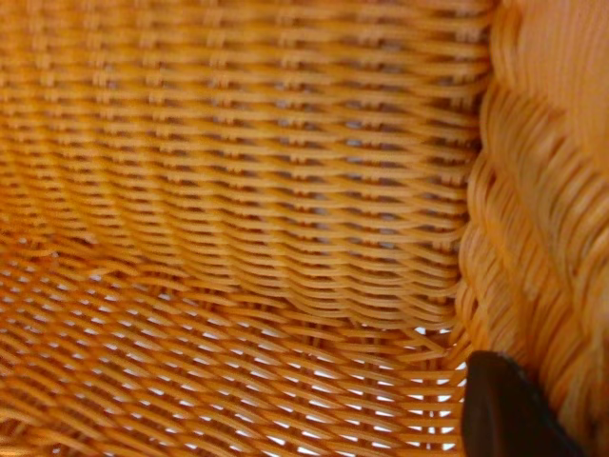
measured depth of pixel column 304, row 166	19.8 centimetres
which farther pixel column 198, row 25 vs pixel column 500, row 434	pixel column 198, row 25
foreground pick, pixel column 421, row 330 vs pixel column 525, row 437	pixel column 525, row 437
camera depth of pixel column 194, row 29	18.9 centimetres
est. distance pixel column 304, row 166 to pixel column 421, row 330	7.5 centimetres
